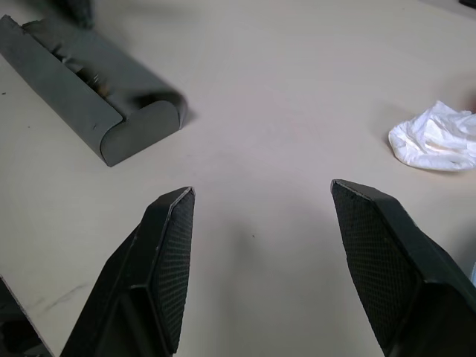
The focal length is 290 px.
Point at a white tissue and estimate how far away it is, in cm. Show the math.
Pixel: (436, 140)
Edge pixels: (432, 107), (432, 169)
Size in the image = 169 - 107 = 62 px
Real size ≈ 4.5 cm
Depth = focal length · real size / size in the image = 290 · 4.5 / 62 = 21.0 cm
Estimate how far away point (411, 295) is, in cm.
5.8
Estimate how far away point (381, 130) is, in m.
0.227
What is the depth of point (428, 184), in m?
0.193
